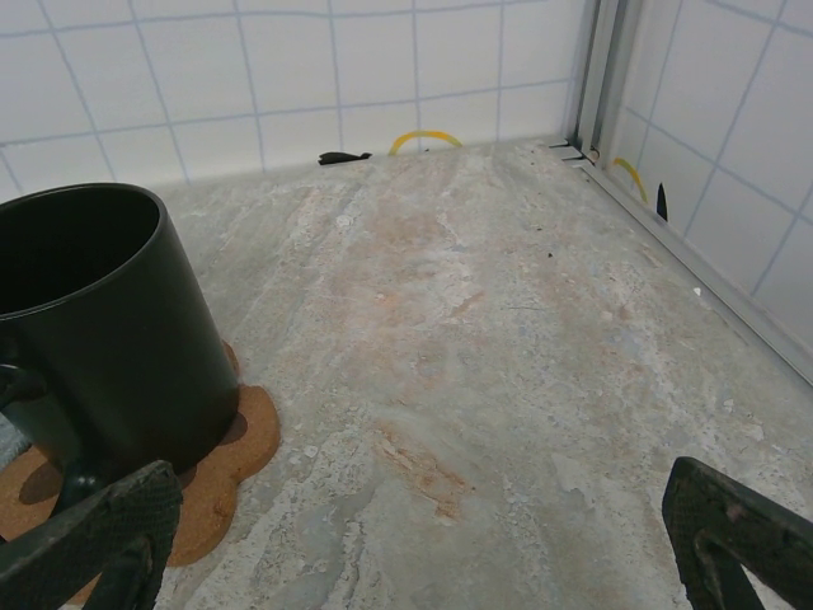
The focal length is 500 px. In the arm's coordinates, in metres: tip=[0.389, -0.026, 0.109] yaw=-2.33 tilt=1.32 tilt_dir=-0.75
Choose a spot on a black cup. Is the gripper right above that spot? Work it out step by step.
Black cup: pixel (95, 324)
Spot straight below the gripper: below the image
Offset right in the image ≈ -0.098 m
Offset up in the image ≈ 0.058 m
Image right, in the arm's axes = (cos(yaw), sin(yaw)) = (cos(-2.33), sin(-2.33)) = (-0.688, -0.725)
Image up, in the arm's axes = (-sin(yaw), cos(yaw)) = (0.725, -0.688)
Move = offset right × image right + offset up × image up = -0.098 × (-0.688, -0.725) + 0.058 × (0.725, -0.688) = (0.109, 0.031) m
New position = tip + move = (0.389, -0.026) + (0.109, 0.031) = (0.498, 0.005) m
Distance to move = √(0.109² + 0.031²) = 0.113 m
Lined up (within 0.02 m)? 0.113 ≥ 0.02, so no
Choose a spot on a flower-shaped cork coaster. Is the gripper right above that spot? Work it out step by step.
Flower-shaped cork coaster: pixel (235, 458)
Spot straight below the gripper: below the image
Offset right in the image ≈ -0.082 m
Offset up in the image ≈ 0.067 m
Image right, in the arm's axes = (cos(yaw), sin(yaw)) = (cos(-2.33), sin(-2.33)) = (-0.688, -0.725)
Image up, in the arm's axes = (-sin(yaw), cos(yaw)) = (0.725, -0.688)
Move = offset right × image right + offset up × image up = -0.082 × (-0.688, -0.725) + 0.067 × (0.725, -0.688) = (0.105, 0.013) m
New position = tip + move = (0.389, -0.026) + (0.105, 0.013) = (0.494, -0.013) m
Distance to move = √(0.105² + 0.013²) = 0.106 m
Lined up (within 0.02 m)? 0.106 ≥ 0.02, so no
